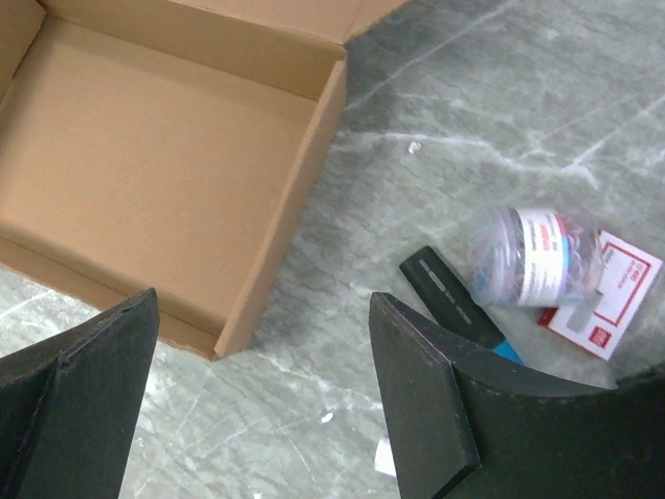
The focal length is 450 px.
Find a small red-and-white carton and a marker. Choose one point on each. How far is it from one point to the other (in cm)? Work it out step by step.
Small red-and-white carton: pixel (589, 322), depth ≈ 26.3 cm
Marker: pixel (446, 296), depth ≈ 27.6 cm
Difference across the image ≈ 8.1 cm
Depth difference = 27.6 - 26.3 = 1.3 cm
Total distance = √(difference across the image² + depth difference²) = √(8.1² + 1.3²) = 8.2 cm
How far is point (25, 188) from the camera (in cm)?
33.8
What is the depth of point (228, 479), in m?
0.291
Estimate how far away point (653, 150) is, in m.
0.286
